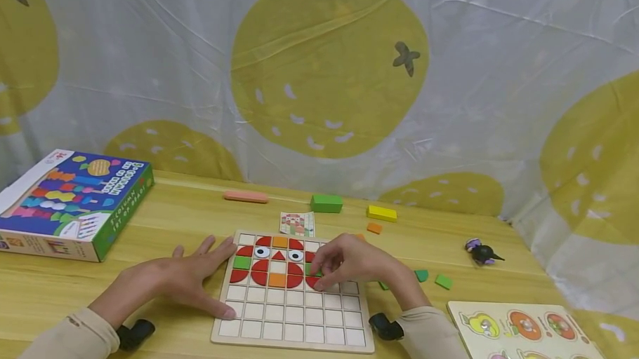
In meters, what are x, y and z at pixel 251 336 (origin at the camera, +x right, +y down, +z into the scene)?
(-0.092, 0.234, 0.428)

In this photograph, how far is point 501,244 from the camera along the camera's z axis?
70.7 centimetres

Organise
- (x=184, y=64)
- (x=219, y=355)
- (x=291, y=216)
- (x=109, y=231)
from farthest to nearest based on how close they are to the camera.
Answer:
(x=291, y=216), (x=184, y=64), (x=109, y=231), (x=219, y=355)

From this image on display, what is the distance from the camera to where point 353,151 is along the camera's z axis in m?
0.670

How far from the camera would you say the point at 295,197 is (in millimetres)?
711

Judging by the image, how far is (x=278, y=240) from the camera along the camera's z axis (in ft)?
1.909

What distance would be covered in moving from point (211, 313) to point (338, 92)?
435 mm

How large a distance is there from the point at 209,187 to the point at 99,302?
35.5cm

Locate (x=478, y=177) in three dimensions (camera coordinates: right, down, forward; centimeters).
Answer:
(33.4, -0.3, 71.6)

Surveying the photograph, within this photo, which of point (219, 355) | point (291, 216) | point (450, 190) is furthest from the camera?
point (450, 190)

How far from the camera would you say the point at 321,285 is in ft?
1.676

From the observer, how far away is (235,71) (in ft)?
1.861

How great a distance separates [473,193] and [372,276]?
411 millimetres

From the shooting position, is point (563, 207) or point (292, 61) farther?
point (563, 207)

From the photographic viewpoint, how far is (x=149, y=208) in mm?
586

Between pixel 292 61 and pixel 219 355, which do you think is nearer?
pixel 219 355

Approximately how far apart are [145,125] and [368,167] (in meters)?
0.448

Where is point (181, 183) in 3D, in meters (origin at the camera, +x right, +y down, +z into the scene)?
(-0.284, 0.008, 0.670)

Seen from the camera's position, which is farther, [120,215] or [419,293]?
[120,215]

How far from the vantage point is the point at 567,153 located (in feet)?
2.164

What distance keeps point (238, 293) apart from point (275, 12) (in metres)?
0.469

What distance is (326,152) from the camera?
2.198 ft

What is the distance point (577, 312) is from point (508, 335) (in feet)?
0.554
